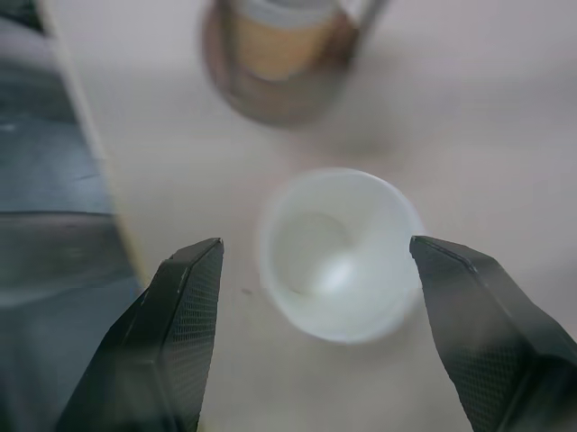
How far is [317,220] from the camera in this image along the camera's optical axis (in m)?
0.236

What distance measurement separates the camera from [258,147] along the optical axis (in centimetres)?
23.8

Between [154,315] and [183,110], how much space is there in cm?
19.6

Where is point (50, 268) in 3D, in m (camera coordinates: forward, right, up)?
(0.346, -0.229, -0.052)

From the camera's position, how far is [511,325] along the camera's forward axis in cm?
6.2

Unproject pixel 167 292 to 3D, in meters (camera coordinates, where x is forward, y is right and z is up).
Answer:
(0.070, -0.023, -0.015)

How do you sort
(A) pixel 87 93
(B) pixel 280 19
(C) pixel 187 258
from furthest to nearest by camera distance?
(A) pixel 87 93 → (B) pixel 280 19 → (C) pixel 187 258

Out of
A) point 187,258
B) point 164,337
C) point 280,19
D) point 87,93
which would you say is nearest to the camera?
point 164,337

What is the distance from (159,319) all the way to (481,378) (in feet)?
0.207

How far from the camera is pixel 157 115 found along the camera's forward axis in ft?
0.762

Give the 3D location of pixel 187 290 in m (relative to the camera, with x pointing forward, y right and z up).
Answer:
(0.072, -0.019, -0.015)

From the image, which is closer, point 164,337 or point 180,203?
point 164,337

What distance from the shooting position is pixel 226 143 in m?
0.236

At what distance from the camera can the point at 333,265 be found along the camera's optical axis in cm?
23.2

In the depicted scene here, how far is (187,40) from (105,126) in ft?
0.259

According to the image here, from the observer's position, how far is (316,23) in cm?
16.7

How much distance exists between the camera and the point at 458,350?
0.252ft

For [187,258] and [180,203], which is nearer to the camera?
[187,258]

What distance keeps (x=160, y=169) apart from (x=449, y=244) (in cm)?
19.0

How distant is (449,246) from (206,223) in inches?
6.67

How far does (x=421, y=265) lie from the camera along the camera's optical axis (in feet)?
0.322

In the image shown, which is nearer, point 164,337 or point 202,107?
point 164,337

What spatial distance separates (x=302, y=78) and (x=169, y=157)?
10.3 cm
